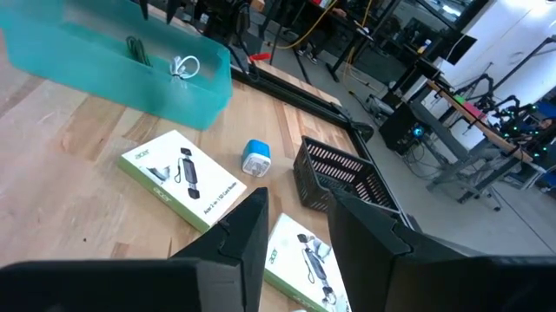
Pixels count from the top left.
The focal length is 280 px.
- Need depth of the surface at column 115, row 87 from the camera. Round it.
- 34 centimeters
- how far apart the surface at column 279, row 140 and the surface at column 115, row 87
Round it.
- 26 centimeters
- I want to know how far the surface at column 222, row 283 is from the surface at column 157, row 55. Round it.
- 52 centimeters
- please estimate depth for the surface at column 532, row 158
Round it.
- 285 centimeters
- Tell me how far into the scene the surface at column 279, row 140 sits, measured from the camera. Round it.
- 50 centimeters
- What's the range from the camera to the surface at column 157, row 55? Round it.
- 49 centimeters
